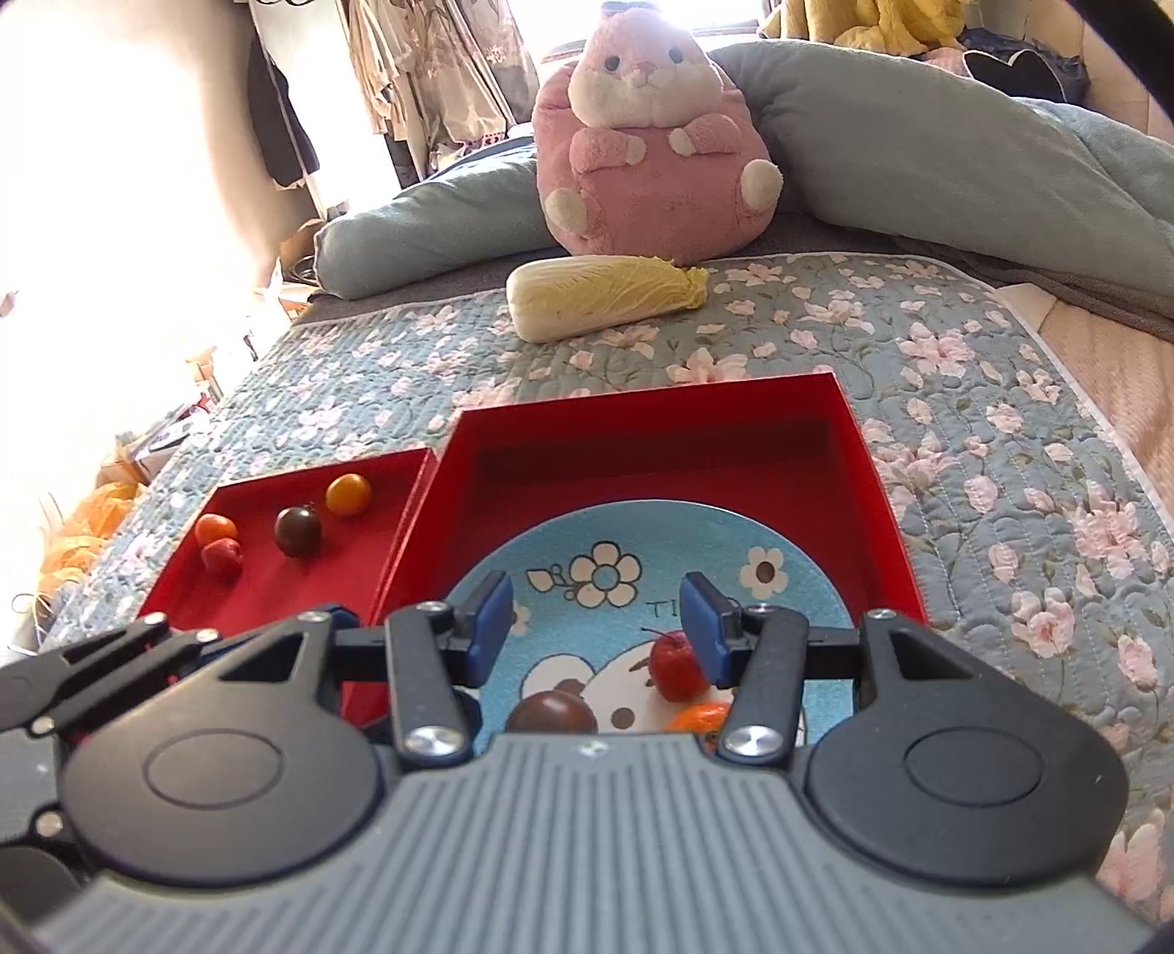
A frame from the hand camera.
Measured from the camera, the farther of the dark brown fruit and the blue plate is the blue plate.
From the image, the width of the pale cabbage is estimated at 73 millimeters.
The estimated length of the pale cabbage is 205 millimeters.
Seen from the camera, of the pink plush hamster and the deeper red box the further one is the pink plush hamster.
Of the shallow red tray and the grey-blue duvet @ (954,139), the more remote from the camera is the grey-blue duvet.
